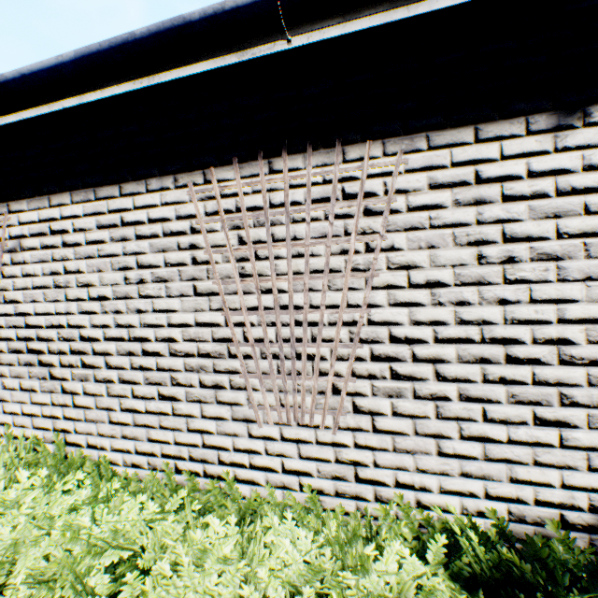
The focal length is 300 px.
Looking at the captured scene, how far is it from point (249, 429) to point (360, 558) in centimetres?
105

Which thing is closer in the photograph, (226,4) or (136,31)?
(226,4)

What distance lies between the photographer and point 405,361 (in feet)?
6.17

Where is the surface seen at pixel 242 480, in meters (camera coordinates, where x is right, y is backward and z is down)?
(-0.42, -2.22, 1.35)

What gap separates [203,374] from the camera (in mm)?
2271

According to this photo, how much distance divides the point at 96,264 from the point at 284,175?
1.75 m

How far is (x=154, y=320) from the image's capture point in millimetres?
2369

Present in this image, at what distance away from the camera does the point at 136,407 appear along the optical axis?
2447mm

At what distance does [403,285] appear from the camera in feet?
6.13

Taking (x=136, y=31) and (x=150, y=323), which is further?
(x=150, y=323)

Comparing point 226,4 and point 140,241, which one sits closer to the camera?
point 226,4

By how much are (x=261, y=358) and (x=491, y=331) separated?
1473 millimetres

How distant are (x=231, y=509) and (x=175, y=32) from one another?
295 centimetres

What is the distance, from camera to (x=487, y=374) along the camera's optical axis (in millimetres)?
1765

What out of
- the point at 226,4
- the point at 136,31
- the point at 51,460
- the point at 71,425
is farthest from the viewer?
the point at 71,425

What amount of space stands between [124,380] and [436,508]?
94.6 inches

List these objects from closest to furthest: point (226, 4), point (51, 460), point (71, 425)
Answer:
point (226, 4) → point (51, 460) → point (71, 425)

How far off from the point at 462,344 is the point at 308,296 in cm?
98

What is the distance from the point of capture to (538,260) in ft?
5.49

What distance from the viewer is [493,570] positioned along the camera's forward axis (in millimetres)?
1335

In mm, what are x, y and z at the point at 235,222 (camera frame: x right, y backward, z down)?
(-454, -2152, -548)

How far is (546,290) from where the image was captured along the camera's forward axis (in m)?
1.67

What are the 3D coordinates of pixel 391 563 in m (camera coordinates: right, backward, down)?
(0.46, -1.49, 1.32)
